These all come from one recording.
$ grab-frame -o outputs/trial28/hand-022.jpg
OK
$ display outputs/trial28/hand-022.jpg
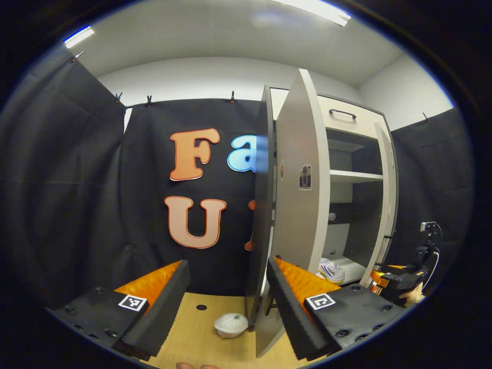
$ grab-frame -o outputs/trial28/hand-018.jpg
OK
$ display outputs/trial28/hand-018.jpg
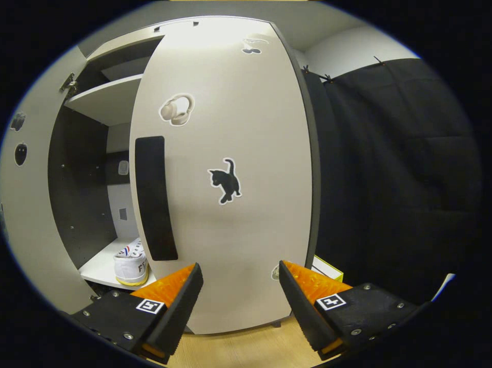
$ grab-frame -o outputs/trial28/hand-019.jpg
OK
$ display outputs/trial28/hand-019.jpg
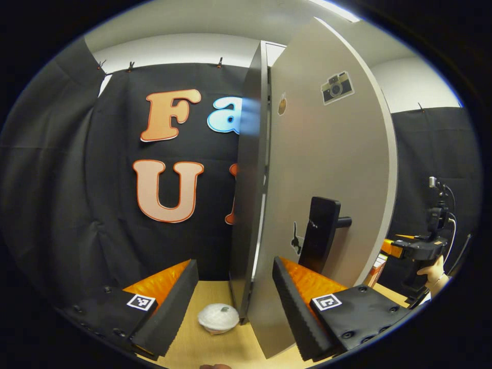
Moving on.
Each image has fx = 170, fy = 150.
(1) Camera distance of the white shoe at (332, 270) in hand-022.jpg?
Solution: 51.7 cm
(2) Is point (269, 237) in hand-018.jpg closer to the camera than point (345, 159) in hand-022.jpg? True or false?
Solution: true
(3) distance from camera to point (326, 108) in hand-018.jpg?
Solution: 85.3 cm
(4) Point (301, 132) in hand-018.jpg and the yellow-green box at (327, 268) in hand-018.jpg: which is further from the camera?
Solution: the yellow-green box at (327, 268) in hand-018.jpg
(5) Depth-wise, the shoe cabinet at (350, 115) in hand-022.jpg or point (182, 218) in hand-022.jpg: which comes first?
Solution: the shoe cabinet at (350, 115) in hand-022.jpg
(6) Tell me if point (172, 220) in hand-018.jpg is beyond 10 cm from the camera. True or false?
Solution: true
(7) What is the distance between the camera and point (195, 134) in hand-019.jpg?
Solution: 66.8 cm
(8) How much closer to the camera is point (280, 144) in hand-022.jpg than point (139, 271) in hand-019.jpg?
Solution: 23.2 cm
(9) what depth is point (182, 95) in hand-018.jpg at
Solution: 18.6 cm
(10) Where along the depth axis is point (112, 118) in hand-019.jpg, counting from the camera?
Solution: 54.5 cm
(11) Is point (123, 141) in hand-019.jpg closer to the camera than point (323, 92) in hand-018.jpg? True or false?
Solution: true
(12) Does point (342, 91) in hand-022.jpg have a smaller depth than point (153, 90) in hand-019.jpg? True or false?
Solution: false
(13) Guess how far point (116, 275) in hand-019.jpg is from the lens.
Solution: 55.3 cm
